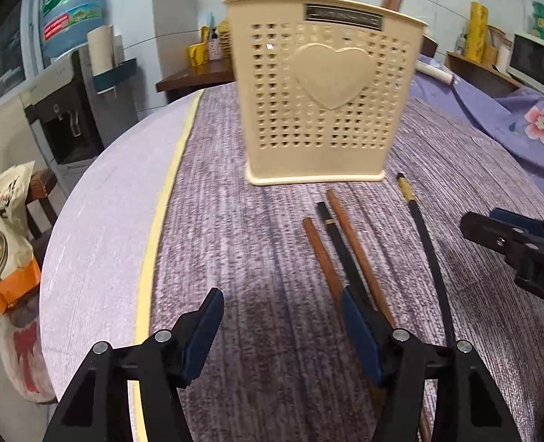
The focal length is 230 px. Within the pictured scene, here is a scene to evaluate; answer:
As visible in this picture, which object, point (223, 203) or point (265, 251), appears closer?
point (265, 251)

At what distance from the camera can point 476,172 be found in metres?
0.224

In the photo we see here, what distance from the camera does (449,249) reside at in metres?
0.146

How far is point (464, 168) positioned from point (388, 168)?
0.139 metres

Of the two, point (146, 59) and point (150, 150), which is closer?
point (150, 150)

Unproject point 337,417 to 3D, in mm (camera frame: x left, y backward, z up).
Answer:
(-31, -81, -98)

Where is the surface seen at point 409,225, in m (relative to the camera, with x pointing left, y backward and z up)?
(-0.111, -0.165, -0.003)

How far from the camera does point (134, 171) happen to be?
236 millimetres

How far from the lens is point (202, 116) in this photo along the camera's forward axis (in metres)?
0.320

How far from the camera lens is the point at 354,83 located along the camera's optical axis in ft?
0.443

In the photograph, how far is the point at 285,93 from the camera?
0.145 metres

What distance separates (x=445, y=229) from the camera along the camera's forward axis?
160 mm

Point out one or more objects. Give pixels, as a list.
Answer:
- dispenser (62, 123)

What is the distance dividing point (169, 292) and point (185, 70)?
3.091 feet

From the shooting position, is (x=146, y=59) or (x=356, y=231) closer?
(x=356, y=231)

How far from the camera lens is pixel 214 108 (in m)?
0.339

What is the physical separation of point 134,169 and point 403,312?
29.9 cm

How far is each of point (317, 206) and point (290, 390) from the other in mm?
132
